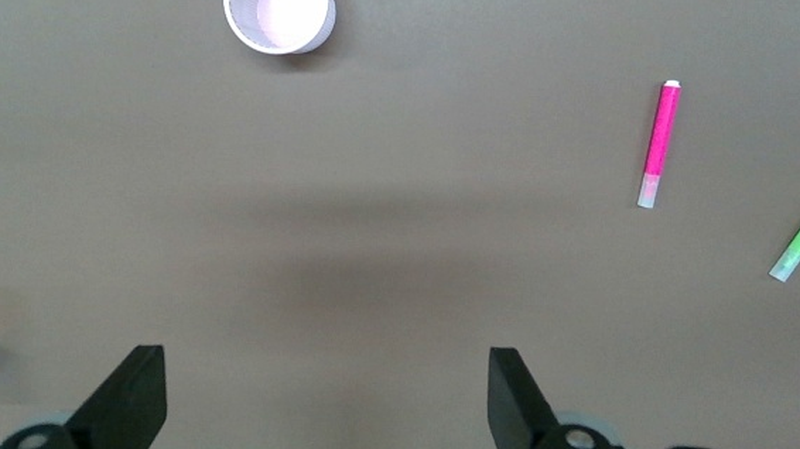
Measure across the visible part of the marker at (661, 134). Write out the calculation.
Real size: about 13.1 cm
Edge pixels: (645, 208), (673, 81)
Size in the image = sqrt((673 - 645)^2 + (208 - 81)^2) = 130 px
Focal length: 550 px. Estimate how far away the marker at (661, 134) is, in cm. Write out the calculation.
Depth = focal length * real size / size in the image = 550 * 13.1 / 130 = 55.4 cm
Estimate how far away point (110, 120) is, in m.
0.58
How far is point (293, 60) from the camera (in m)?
0.56
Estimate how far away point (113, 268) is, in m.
0.61
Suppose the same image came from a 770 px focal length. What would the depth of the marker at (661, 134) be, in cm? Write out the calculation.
Depth = focal length * real size / size in the image = 770 * 13.1 / 130 = 77.6 cm
